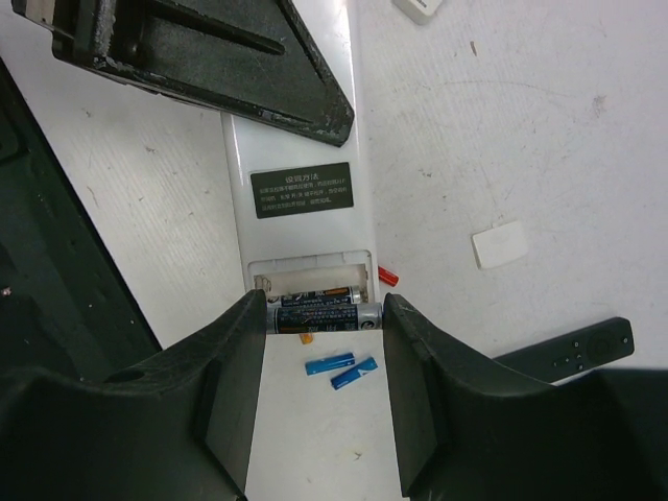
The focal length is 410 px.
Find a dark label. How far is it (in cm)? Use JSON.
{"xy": [318, 188], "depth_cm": 15.3}
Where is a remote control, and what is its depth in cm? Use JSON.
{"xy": [550, 360], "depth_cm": 37.8}
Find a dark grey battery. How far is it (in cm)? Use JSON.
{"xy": [344, 317], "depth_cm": 14.7}
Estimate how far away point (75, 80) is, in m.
0.31
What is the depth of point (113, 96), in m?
0.31
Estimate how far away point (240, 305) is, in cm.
12.5
